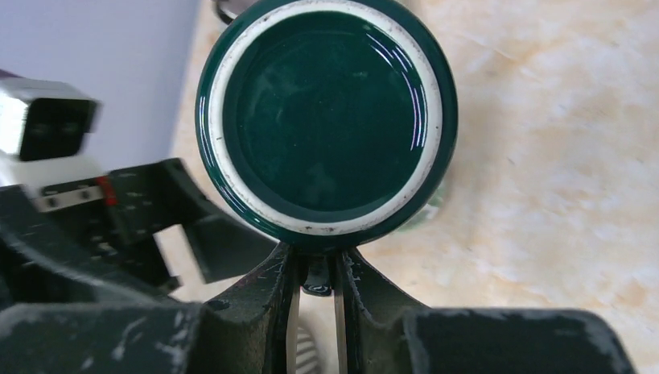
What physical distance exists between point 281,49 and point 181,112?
0.615 m

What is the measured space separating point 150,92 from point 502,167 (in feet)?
2.077

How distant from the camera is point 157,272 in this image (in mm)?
241

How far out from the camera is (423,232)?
1.112ft

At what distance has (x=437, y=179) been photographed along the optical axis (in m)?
0.105

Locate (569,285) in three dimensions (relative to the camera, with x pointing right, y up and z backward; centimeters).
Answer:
(18.4, -7.6, -26.4)

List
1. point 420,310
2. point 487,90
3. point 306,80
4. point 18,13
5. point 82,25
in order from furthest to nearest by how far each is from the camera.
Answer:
point 82,25, point 18,13, point 487,90, point 306,80, point 420,310

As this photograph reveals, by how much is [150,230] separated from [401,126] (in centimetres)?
20.2

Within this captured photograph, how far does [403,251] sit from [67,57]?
1.981ft

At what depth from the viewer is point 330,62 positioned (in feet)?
0.333

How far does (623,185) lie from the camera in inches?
9.88

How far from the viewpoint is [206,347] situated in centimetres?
3.6

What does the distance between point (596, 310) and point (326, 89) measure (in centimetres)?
27.4

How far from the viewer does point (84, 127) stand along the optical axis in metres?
0.224

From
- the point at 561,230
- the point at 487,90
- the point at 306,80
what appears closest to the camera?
the point at 306,80

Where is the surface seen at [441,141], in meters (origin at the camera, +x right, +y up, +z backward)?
(0.033, 0.014, -0.104)

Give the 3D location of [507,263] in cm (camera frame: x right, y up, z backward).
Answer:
(15.0, -6.4, -29.2)

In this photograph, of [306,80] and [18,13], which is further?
[18,13]

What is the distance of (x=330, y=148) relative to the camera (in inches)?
4.13

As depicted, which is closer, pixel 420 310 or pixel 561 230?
pixel 420 310

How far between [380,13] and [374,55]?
0.43 inches

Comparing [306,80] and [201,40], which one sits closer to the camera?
[306,80]

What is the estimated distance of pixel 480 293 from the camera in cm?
30.1
